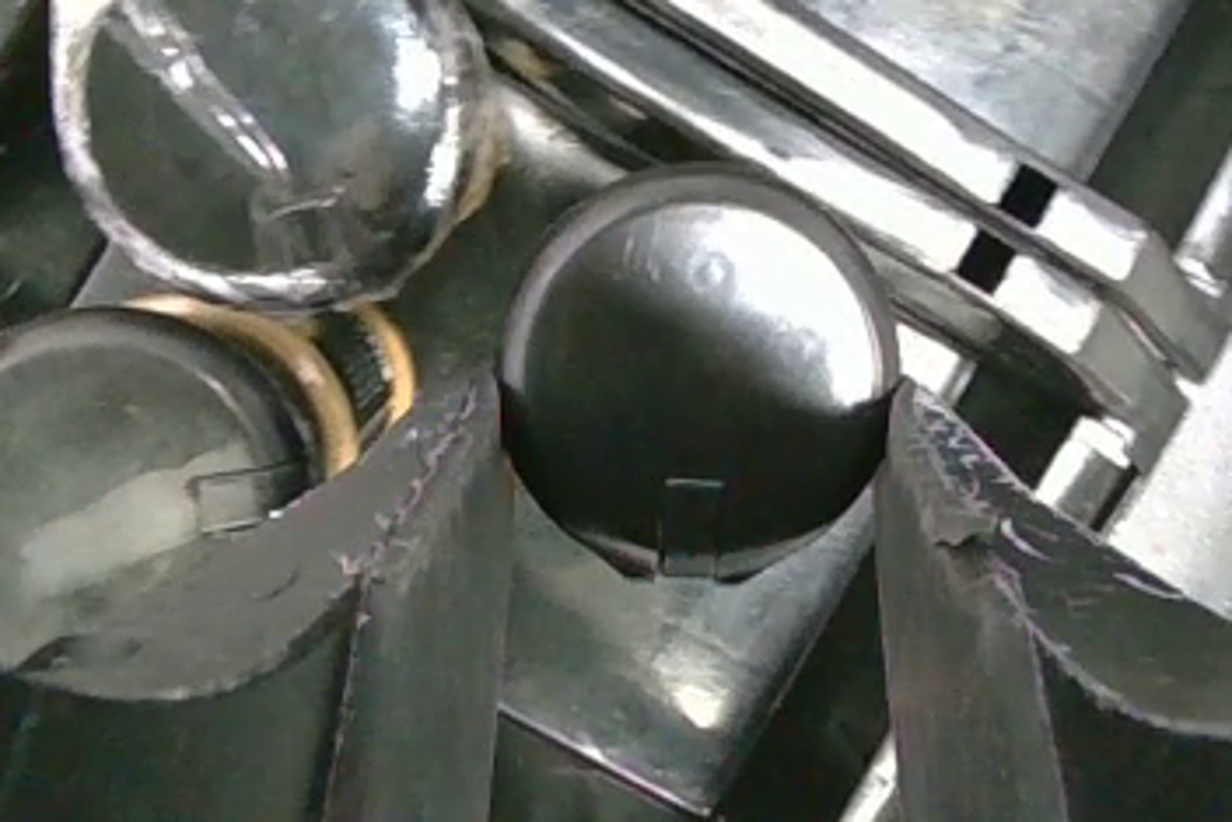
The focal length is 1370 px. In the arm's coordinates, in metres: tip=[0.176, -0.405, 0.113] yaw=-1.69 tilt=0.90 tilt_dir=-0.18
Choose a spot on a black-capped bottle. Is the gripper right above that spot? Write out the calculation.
Black-capped bottle: pixel (694, 344)
Going straight down, the gripper lands at: (708, 413)
Error right in the image ≈ -0.002 m
Error up in the image ≈ 0.009 m
Image right, in the arm's axes = (cos(yaw), sin(yaw)) = (cos(-1.69), sin(-1.69)) = (-0.119, -0.993)
Image up, in the arm's axes = (-sin(yaw), cos(yaw)) = (0.993, -0.119)
Move = error right × image right + error up × image up = -0.002 × (-0.119, -0.993) + 0.009 × (0.993, -0.119) = (0.009, 0.001) m
Goal = tip + move = (0.176, -0.405) + (0.009, 0.001) = (0.185, -0.404) m
Distance to move = √(0.009² + 0.001²) = 0.009 m
Lined up (within 0.02 m)? 0.009 < 0.02, so yes
